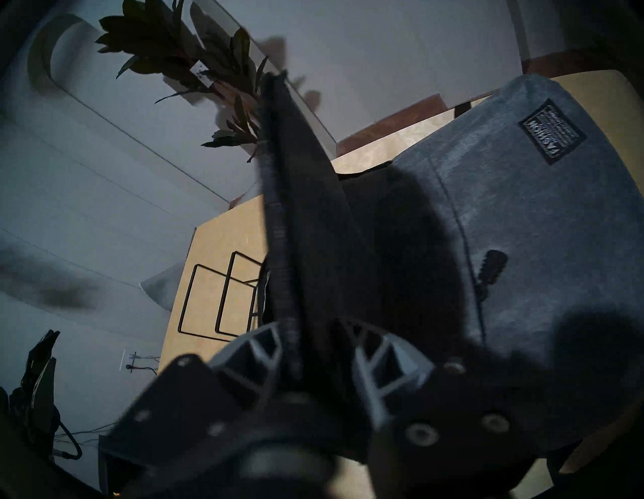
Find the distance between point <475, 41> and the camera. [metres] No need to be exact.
0.99 metres
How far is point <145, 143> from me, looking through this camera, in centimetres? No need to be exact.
183 centimetres
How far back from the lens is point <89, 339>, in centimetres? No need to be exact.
150 centimetres
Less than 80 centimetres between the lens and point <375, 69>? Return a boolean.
false
